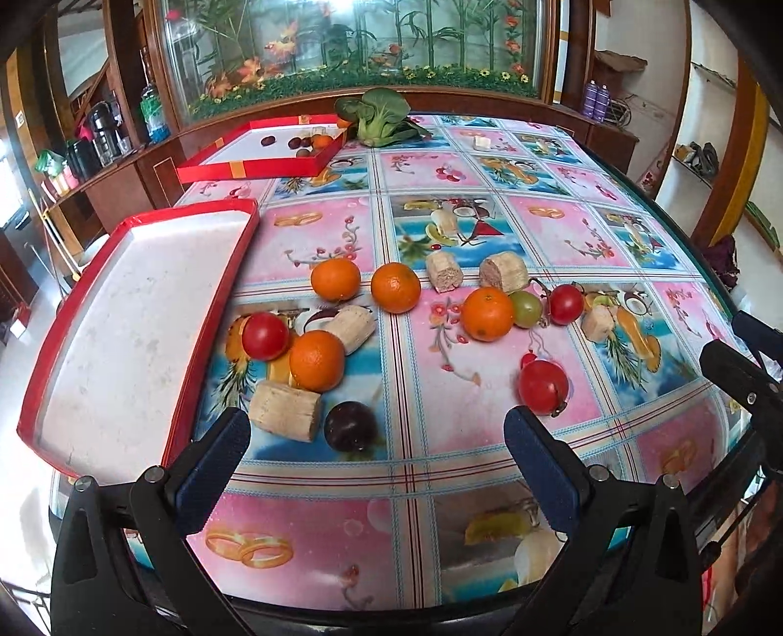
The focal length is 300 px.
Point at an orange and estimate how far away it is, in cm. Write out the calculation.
Pixel: (395, 288)
Opposite edges: (379, 267), (411, 308)
Span in pixels = sqrt((411 - 379)^2 + (308 - 267)^2) = 52 px
Real span ≈ 3.5 cm
Depth = focal length * real span / span in pixels = 300 * 3.5 / 52 = 20.2 cm
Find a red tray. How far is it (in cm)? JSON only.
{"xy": [194, 169], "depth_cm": 37.1}
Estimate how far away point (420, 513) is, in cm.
13.1
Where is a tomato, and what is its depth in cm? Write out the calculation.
Pixel: (264, 334)
Opposite edges: (265, 312), (265, 361)
Span in pixels = 361 - 312 = 49 px
Real span ≈ 3.1 cm
Depth = focal length * real span / span in pixels = 300 * 3.1 / 49 = 19.0 cm
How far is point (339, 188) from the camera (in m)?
0.34
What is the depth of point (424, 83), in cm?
102.3
